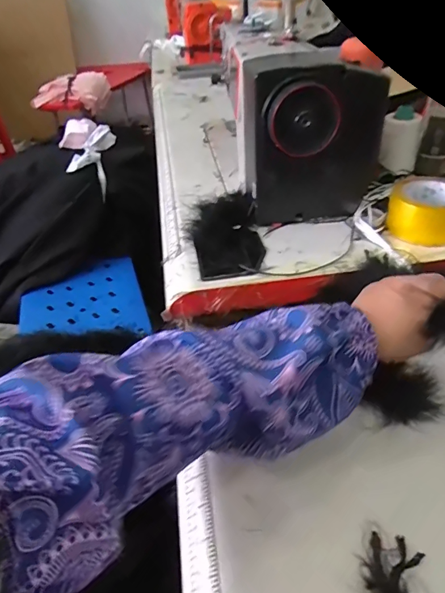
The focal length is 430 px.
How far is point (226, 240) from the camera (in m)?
0.628
